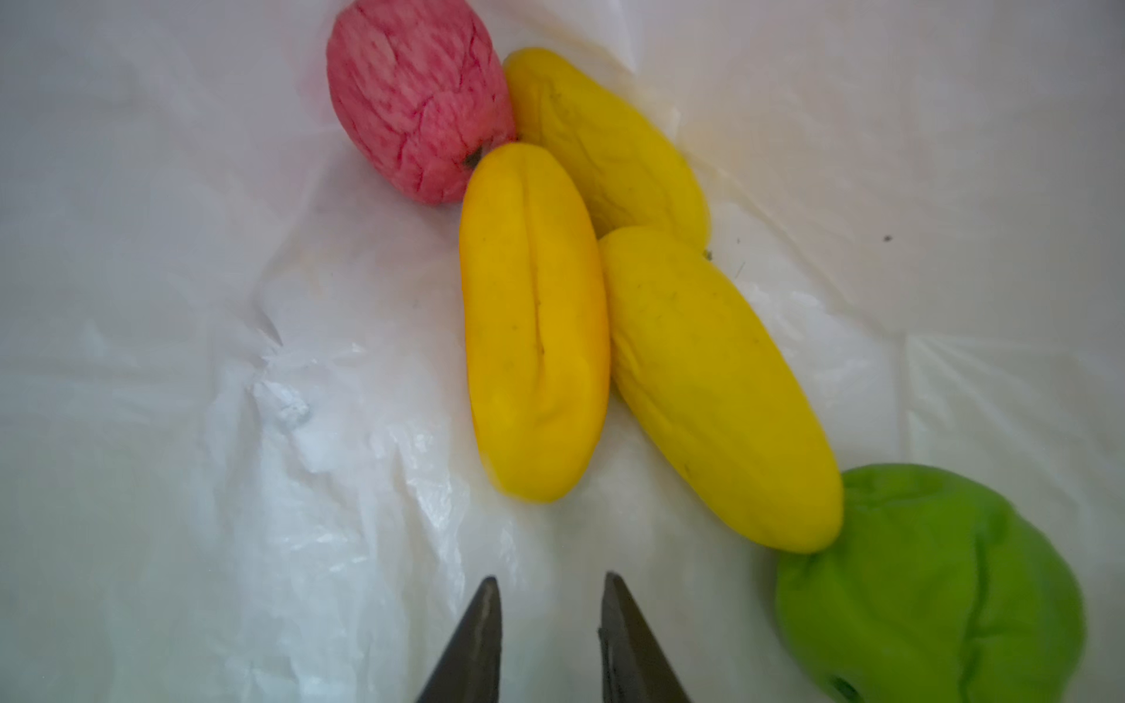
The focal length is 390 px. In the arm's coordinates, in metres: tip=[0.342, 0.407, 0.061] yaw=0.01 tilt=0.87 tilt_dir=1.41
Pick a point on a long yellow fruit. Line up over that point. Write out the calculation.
Long yellow fruit: at (537, 328)
Where the gripper would land: (519, 581)
Gap right in the picture ≈ -0.002 m
Gap up in the picture ≈ 0.069 m
Picture right, in the arm's axes = (cos(yaw), sin(yaw)) = (cos(0.01), sin(0.01)) = (1.000, 0.010)
Picture up, in the arm's axes = (-sin(yaw), cos(yaw)) = (-0.010, 1.000)
Move = gap right × picture right + gap up × picture up = -0.002 × (1.000, 0.010) + 0.069 × (-0.010, 1.000) = (-0.003, 0.069) m
Goal = tip + move = (0.342, 0.407) + (-0.003, 0.069) = (0.339, 0.476) m
Distance to move = √((-0.003)² + 0.069²) = 0.069 m
Lined up to begin with (within 0.02 m)? 0.069 ≥ 0.02, so no
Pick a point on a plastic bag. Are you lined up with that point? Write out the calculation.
Plastic bag: at (255, 518)
Where the gripper would land: (519, 581)
Gap right in the picture ≈ -0.087 m
Gap up in the picture ≈ 0.019 m
Picture right, in the arm's axes = (cos(yaw), sin(yaw)) = (cos(0.01), sin(0.01)) = (1.000, 0.010)
Picture up, in the arm's axes = (-sin(yaw), cos(yaw)) = (-0.010, 1.000)
Move = gap right × picture right + gap up × picture up = -0.087 × (1.000, 0.010) + 0.019 × (-0.010, 1.000) = (-0.087, 0.018) m
Goal = tip + move = (0.342, 0.407) + (-0.087, 0.018) = (0.255, 0.425) m
Distance to move = √((-0.087)² + 0.018²) = 0.089 m
Lined up (within 0.02 m)? 0.089 ≥ 0.02, so no
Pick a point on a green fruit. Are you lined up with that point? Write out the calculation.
Green fruit: at (935, 608)
Where the gripper would land: (519, 581)
Gap right in the picture ≈ 0.105 m
Gap up in the picture ≈ -0.005 m
Picture right, in the arm's axes = (cos(yaw), sin(yaw)) = (cos(0.01), sin(0.01)) = (1.000, 0.010)
Picture up, in the arm's axes = (-sin(yaw), cos(yaw)) = (-0.010, 1.000)
Move = gap right × picture right + gap up × picture up = 0.105 × (1.000, 0.010) + (-0.005) × (-0.010, 1.000) = (0.105, -0.004) m
Goal = tip + move = (0.342, 0.407) + (0.105, -0.004) = (0.447, 0.403) m
Distance to move = √(0.105² + (-0.004)²) = 0.105 m
Lined up (within 0.02 m)? 0.105 ≥ 0.02, so no
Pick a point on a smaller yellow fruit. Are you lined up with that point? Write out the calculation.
Smaller yellow fruit: at (634, 179)
Where the gripper would land: (519, 581)
Gap right in the picture ≈ 0.040 m
Gap up in the picture ≈ 0.143 m
Picture right, in the arm's axes = (cos(yaw), sin(yaw)) = (cos(0.01), sin(0.01)) = (1.000, 0.010)
Picture up, in the arm's axes = (-sin(yaw), cos(yaw)) = (-0.010, 1.000)
Move = gap right × picture right + gap up × picture up = 0.040 × (1.000, 0.010) + 0.143 × (-0.010, 1.000) = (0.039, 0.143) m
Goal = tip + move = (0.342, 0.407) + (0.039, 0.143) = (0.381, 0.550) m
Distance to move = √(0.039² + 0.143²) = 0.148 m
Lined up (within 0.02 m)? 0.148 ≥ 0.02, so no
